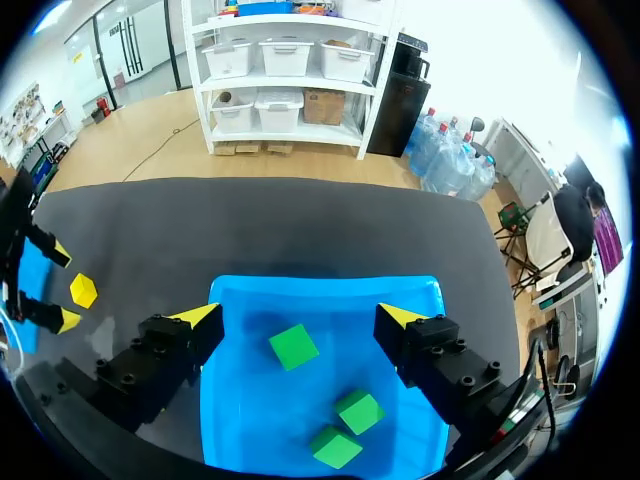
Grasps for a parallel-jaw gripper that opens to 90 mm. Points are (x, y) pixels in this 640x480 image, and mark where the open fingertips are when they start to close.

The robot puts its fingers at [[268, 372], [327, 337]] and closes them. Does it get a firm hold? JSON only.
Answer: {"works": true}

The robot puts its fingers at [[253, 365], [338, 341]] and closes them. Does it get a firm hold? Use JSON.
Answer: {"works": true}

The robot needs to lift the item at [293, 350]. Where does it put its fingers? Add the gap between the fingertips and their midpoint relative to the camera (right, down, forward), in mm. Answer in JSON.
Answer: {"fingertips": [[267, 368], [324, 335]], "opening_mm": 59, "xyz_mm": [-10, 103, 162]}

